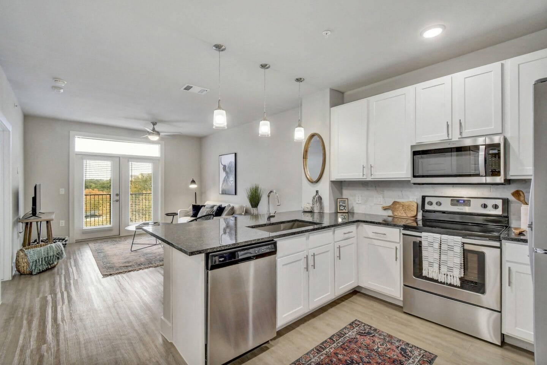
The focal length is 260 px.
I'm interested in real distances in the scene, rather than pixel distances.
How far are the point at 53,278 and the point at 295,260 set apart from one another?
348cm

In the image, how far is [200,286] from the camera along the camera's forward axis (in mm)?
1648

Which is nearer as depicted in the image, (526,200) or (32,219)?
(526,200)

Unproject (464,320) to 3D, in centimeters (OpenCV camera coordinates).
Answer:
(158, 115, 216)

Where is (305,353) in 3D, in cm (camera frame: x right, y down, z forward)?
(25, 129, 196)

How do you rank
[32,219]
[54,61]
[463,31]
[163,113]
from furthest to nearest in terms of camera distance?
[163,113]
[32,219]
[54,61]
[463,31]

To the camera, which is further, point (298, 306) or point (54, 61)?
point (54, 61)

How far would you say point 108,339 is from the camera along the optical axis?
2146 mm

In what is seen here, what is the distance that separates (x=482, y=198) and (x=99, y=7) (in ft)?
11.8

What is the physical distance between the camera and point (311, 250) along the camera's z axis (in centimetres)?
237

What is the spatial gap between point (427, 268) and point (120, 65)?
12.2 ft

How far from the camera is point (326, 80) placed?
3230 millimetres

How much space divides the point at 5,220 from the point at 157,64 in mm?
2756

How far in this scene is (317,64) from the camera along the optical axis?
2.81m

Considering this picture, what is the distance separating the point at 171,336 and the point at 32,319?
1489 mm

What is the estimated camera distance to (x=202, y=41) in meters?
2.38

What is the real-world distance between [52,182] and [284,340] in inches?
226

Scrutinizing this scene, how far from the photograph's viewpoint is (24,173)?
16.4 feet

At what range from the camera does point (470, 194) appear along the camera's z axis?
2559 mm

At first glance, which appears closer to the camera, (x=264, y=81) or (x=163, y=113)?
(x=264, y=81)

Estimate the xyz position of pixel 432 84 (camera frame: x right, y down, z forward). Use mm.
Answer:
(1566, -963, 2561)

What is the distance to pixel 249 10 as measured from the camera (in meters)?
1.94

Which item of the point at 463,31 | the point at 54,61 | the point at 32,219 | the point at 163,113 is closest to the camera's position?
the point at 463,31
